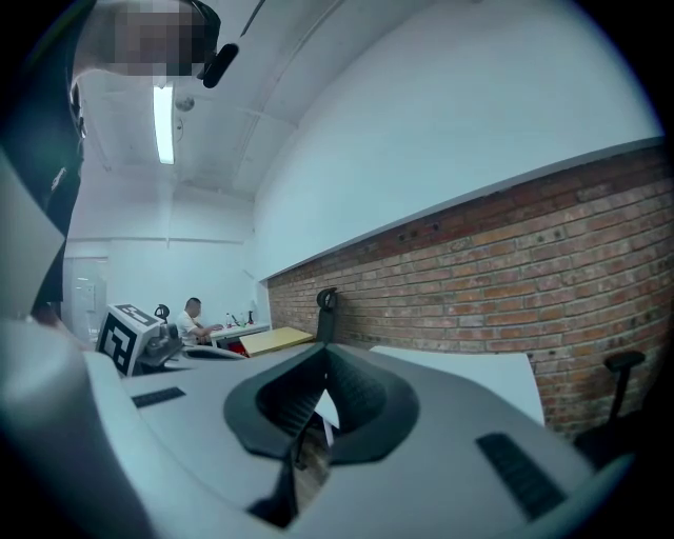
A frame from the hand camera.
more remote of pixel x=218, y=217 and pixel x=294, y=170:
Pixel x=218, y=217.
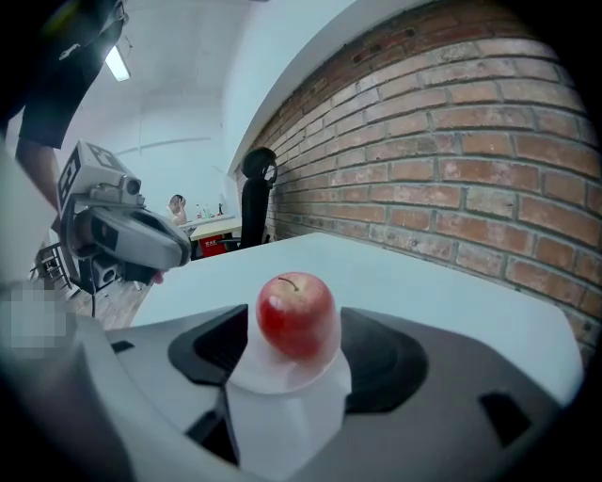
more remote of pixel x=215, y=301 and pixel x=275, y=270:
Pixel x=275, y=270.
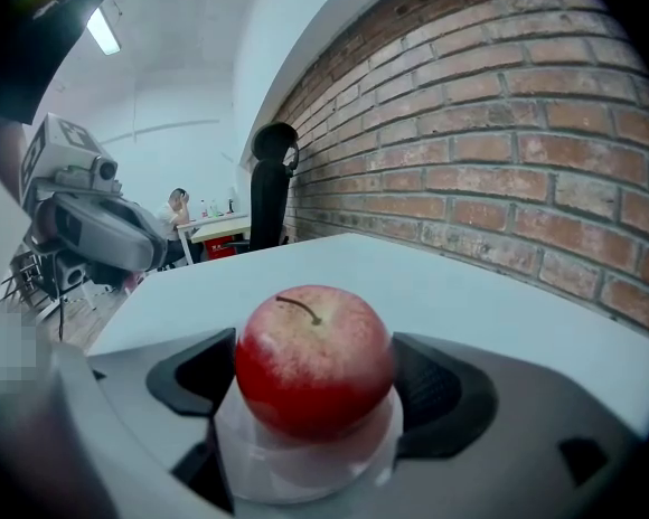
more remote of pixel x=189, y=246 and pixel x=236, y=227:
Pixel x=189, y=246.
